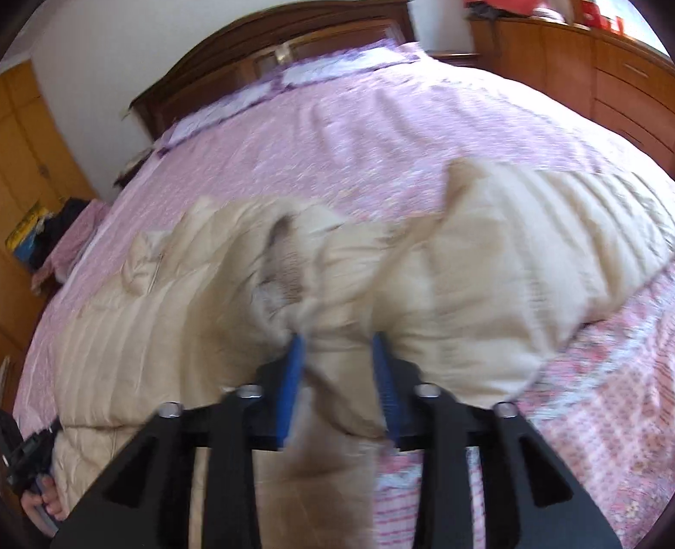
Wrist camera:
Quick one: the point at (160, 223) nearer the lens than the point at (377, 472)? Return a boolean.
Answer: False
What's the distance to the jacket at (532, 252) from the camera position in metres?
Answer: 0.12 m.
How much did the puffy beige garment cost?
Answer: Can't tell from the photo.
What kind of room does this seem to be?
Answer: It looks like a bedroom with wooden furniture.
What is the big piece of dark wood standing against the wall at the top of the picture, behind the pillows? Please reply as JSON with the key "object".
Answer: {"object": "headboard"}
